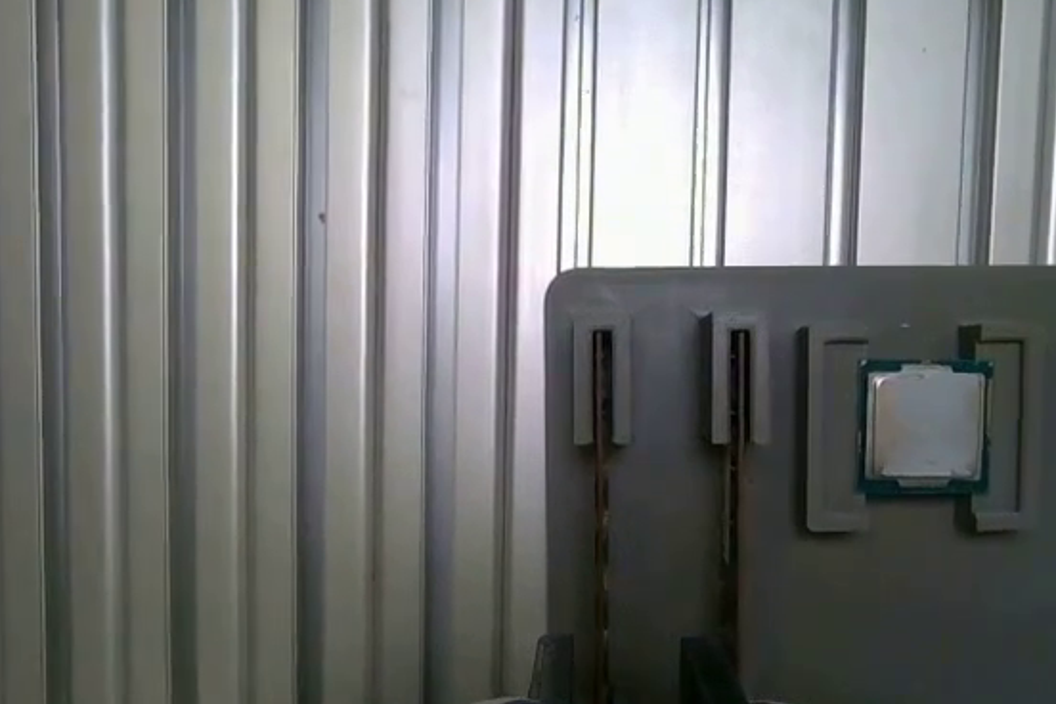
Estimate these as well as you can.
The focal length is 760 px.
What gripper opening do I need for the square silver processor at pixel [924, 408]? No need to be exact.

3 centimetres.

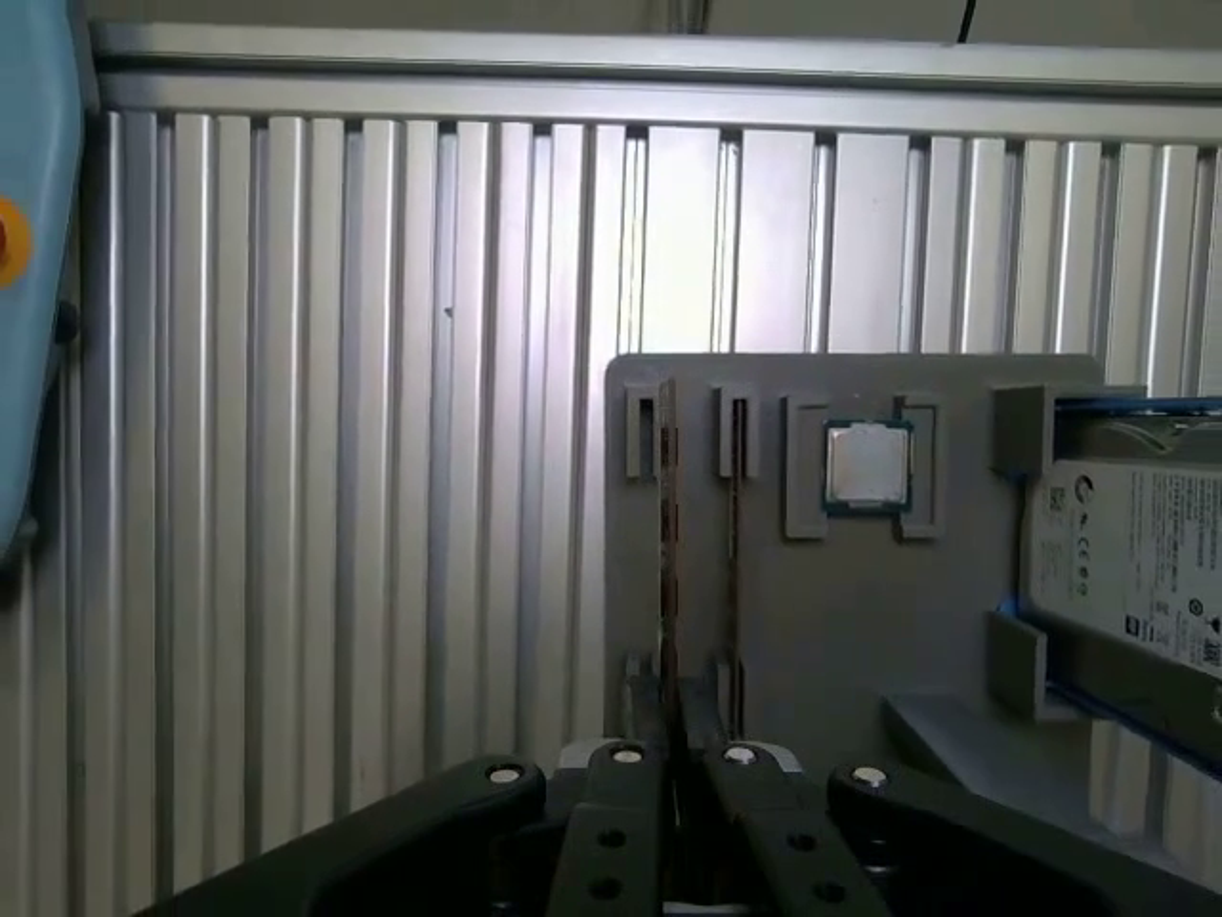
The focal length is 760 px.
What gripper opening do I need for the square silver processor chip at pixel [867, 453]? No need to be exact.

3 centimetres.

